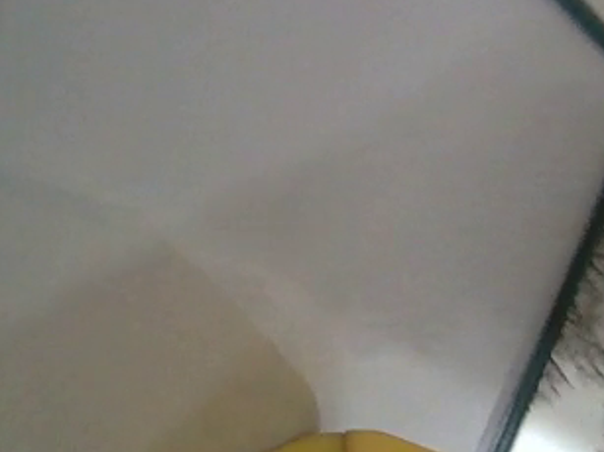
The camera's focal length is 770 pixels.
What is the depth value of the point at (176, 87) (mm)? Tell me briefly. 65 mm.
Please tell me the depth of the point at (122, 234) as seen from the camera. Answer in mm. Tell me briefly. 66 mm from the camera.
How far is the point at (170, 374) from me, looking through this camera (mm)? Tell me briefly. 74 mm from the camera.
